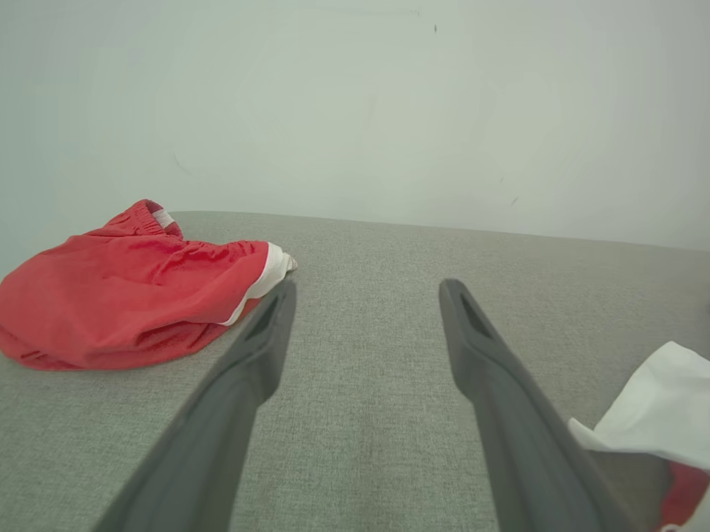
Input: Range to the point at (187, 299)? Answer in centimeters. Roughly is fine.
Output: 24
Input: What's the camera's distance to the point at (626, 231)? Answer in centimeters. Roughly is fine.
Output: 65
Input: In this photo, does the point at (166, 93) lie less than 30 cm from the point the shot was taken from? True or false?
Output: false
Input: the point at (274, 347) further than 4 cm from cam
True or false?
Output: true
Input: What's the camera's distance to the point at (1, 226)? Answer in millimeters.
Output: 698
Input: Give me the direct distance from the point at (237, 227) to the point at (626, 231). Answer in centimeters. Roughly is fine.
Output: 69
